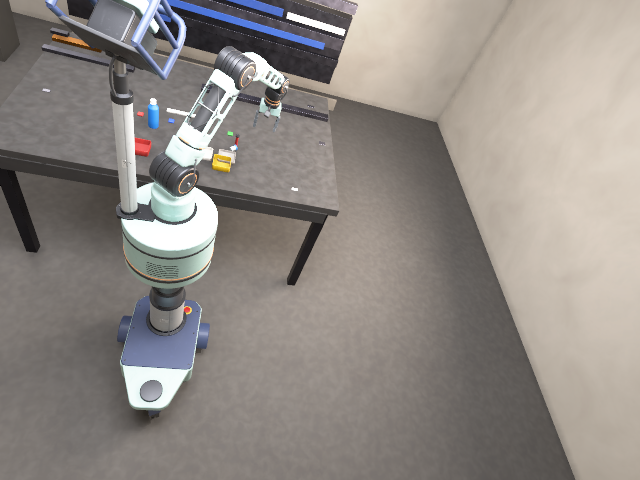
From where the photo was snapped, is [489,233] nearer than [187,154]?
No

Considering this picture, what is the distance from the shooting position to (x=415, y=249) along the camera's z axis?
11.072 feet

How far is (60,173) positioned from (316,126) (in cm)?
146.5

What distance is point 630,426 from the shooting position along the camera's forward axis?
88.92 inches

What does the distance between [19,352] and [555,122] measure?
3.79 metres

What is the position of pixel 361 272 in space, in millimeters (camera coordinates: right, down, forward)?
(312, 244, 3039)

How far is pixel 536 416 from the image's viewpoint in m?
2.72

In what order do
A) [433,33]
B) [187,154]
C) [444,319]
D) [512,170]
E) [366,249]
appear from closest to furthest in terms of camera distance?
[187,154], [444,319], [366,249], [512,170], [433,33]

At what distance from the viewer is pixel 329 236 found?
3169 mm

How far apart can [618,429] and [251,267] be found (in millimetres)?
2399

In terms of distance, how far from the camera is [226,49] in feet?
4.20

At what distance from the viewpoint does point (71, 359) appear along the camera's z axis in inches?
81.90

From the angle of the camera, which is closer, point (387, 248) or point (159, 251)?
point (159, 251)

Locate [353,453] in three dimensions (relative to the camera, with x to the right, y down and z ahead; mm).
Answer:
(183, 1168, 2214)

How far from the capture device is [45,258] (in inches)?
93.26

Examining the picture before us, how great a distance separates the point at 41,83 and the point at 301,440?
91.74 inches

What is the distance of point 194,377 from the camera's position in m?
2.21

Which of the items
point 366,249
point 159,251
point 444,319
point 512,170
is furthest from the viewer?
point 512,170

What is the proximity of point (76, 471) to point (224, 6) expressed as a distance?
8.821 ft

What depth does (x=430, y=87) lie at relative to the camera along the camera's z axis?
4513 mm

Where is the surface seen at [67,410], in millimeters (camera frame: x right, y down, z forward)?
(-1210, 817, 1939)

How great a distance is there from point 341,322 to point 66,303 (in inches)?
64.27
